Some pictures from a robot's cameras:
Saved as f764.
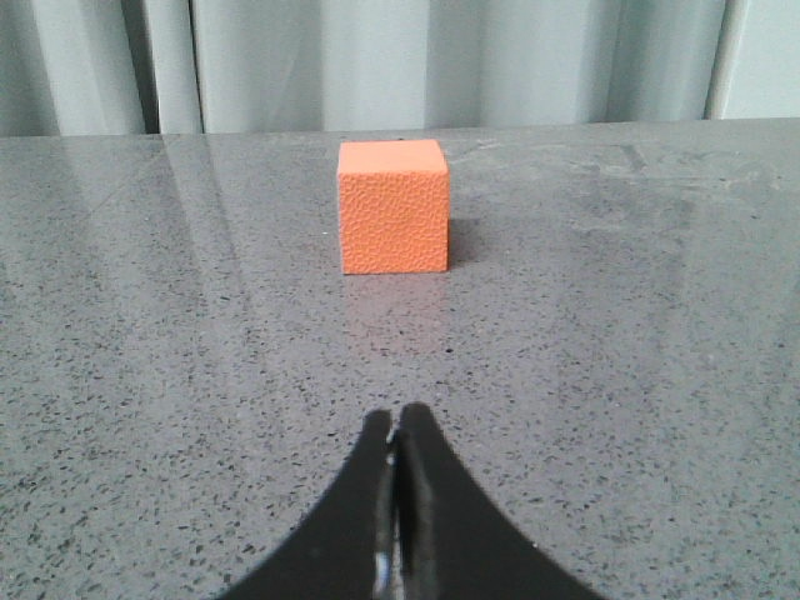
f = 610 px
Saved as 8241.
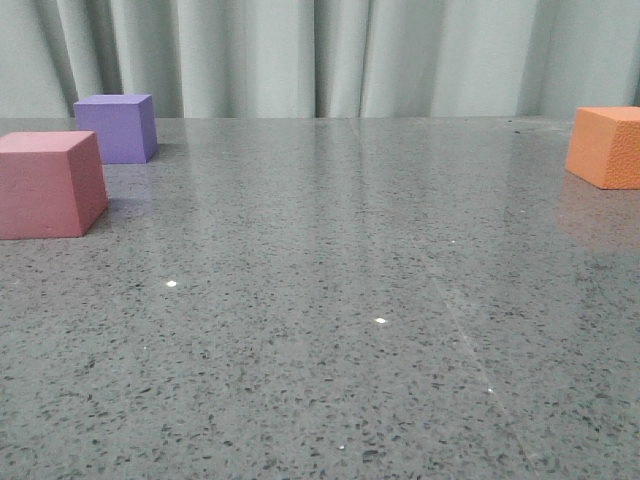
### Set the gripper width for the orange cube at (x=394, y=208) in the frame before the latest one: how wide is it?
5.9 cm

